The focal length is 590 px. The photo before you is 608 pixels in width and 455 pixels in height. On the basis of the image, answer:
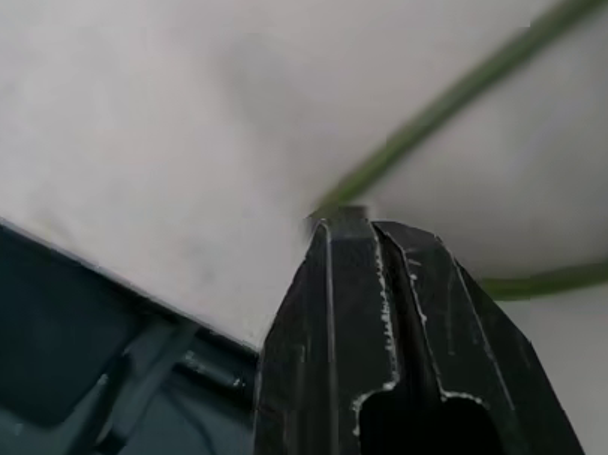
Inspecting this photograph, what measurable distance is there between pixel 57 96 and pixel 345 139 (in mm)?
51

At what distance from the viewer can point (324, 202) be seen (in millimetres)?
99

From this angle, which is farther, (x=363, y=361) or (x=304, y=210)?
(x=304, y=210)

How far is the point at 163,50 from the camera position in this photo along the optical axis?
0.094 metres

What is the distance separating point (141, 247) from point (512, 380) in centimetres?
7.6

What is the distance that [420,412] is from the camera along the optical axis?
6.1 centimetres

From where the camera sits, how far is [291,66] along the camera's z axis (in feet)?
0.297

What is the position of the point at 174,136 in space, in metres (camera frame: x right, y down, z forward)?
(-0.022, -0.016, 0.102)

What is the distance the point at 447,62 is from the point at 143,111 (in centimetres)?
5.1

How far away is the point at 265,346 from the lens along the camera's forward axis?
0.237ft

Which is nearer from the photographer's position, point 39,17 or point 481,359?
point 481,359

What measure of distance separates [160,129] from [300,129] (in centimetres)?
2.5

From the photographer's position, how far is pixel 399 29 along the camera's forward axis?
83 millimetres

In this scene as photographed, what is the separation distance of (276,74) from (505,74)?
34 millimetres

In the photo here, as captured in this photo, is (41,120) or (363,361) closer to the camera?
(363,361)

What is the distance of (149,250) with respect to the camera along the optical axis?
11.5cm

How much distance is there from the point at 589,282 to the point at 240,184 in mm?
59

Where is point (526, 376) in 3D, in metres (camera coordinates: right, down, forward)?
(0.024, 0.016, 0.063)

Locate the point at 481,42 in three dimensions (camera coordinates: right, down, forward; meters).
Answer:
(0.025, -0.026, 0.081)

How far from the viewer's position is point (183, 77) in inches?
3.78

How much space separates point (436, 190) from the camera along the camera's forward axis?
0.093 metres
